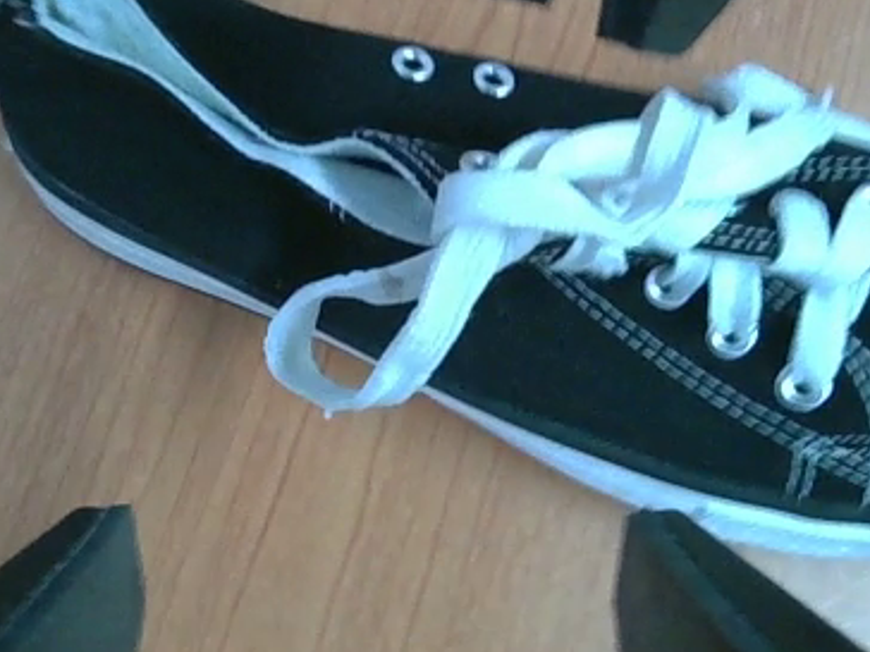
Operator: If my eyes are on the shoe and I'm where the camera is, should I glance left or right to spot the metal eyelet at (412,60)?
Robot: Left.
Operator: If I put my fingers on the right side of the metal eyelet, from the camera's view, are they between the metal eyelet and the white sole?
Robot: Yes.
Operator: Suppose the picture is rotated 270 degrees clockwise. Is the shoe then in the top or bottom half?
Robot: Top.
